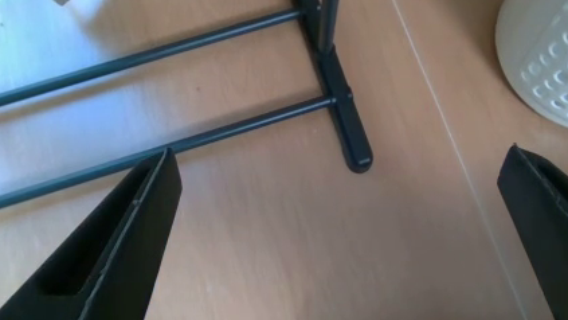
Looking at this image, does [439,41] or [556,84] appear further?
[439,41]

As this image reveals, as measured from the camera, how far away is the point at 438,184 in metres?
0.70

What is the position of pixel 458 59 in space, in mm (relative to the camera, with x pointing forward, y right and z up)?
(753, 304, 174)

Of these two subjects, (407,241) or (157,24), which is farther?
(157,24)

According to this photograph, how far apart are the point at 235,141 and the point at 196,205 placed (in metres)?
0.12

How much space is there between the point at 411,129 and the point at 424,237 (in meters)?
0.18

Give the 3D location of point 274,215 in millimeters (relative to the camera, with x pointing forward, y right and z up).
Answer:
(703, -14, -89)

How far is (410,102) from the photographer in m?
0.74

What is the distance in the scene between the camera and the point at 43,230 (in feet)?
2.35

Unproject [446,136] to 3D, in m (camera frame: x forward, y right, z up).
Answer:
(0.722, 0.272, 0.039)

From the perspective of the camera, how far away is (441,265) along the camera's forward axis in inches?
26.47

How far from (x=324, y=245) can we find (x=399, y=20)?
41.5 centimetres

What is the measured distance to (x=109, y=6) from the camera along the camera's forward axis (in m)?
0.80

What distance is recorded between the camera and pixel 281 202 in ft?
2.32

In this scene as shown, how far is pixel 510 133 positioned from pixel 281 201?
15.80 inches

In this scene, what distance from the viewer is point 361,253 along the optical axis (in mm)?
682

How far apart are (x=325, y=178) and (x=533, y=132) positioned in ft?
1.19

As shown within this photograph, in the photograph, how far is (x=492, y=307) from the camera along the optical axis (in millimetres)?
653

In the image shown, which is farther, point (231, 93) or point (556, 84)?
point (231, 93)

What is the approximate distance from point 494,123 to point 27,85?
2.596 ft

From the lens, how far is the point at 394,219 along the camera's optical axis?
693 millimetres
